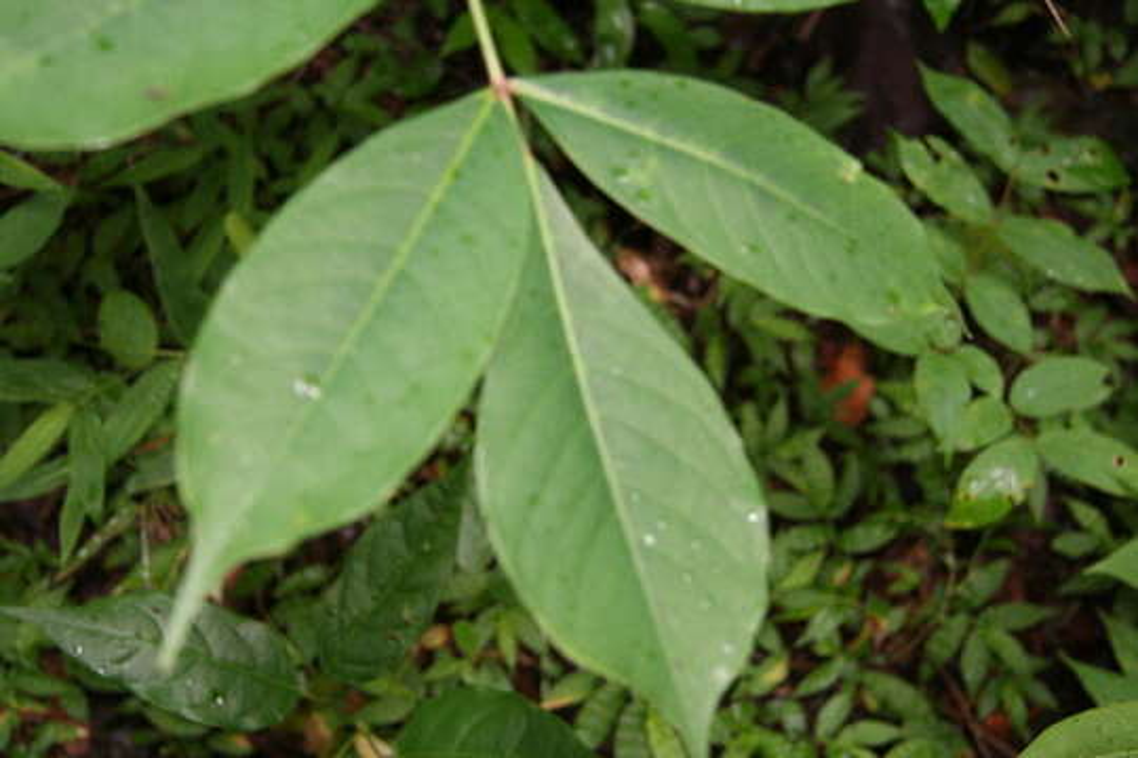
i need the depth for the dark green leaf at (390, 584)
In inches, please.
14.9
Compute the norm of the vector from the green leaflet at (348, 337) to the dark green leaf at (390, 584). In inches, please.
6.9
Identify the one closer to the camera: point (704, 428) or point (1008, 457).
point (704, 428)
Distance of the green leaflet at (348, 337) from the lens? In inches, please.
8.6
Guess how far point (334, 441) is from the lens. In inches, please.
8.3
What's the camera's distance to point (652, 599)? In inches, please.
9.1
